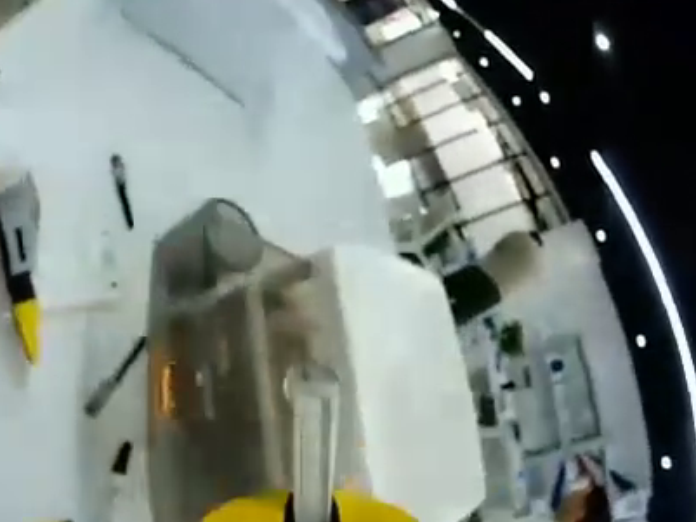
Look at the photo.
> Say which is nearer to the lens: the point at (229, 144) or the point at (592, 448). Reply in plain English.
Between the point at (229, 144) and the point at (592, 448), the one more in the foreground is the point at (229, 144).
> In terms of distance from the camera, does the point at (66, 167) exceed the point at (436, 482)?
yes
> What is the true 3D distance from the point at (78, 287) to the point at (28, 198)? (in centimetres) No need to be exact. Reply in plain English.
The distance of the point at (78, 287) from the point at (28, 198) is about 13 cm.
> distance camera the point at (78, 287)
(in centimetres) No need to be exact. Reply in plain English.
The point at (78, 287) appears at a camera distance of 29 cm.
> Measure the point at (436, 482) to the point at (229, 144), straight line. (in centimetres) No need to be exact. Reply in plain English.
The distance of the point at (436, 482) from the point at (229, 144) is about 62 cm.
